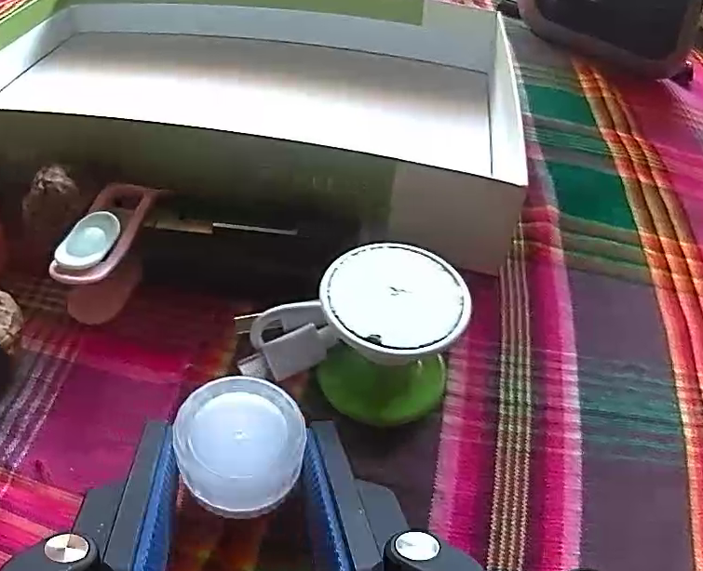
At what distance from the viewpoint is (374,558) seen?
0.07 m

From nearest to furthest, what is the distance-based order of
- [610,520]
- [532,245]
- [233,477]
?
[233,477] < [610,520] < [532,245]

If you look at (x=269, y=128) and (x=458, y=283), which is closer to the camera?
(x=458, y=283)

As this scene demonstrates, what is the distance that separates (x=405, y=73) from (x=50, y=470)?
0.23 m

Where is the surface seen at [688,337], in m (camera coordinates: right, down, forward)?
(0.116, 0.016, 0.169)

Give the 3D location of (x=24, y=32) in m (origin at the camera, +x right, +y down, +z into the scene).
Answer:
(-0.165, -0.137, 0.243)

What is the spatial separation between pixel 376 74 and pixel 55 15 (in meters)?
0.18

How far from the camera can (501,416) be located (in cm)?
14.4

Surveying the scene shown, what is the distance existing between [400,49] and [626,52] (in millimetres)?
147

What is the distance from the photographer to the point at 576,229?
7.86 inches

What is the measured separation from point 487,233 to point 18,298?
0.471 feet

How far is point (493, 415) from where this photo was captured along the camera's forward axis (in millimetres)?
145

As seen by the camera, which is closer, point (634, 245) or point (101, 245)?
point (101, 245)

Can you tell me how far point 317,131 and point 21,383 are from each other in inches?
5.74

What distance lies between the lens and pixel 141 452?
0.10 m

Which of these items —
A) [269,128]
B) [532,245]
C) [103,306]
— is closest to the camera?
[103,306]

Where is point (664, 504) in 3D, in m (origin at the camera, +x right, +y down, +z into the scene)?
(0.087, 0.056, 0.129)

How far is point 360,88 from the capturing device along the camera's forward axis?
0.25 meters

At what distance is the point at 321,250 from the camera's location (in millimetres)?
151

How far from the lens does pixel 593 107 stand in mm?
270

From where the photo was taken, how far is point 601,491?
5.16 inches

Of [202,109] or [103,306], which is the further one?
[202,109]
